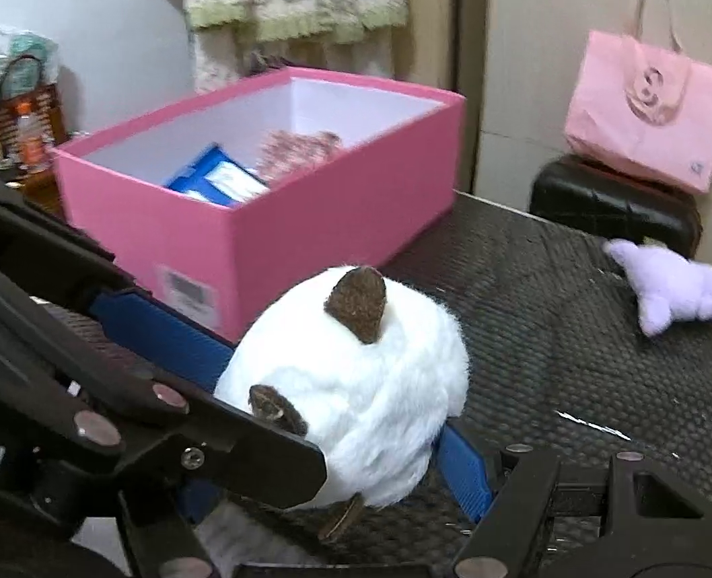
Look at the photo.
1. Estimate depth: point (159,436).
Roughly 8.2 centimeters from the viewpoint.
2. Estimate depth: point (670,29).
Roughly 78.4 centimeters from the viewpoint.
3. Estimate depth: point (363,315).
Roughly 12.3 centimeters from the viewpoint.
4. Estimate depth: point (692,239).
Roughly 79.4 centimeters from the viewpoint.
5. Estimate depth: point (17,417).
Roughly 6.0 centimeters from the viewpoint.
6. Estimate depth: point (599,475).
Roughly 8.9 centimeters from the viewpoint.
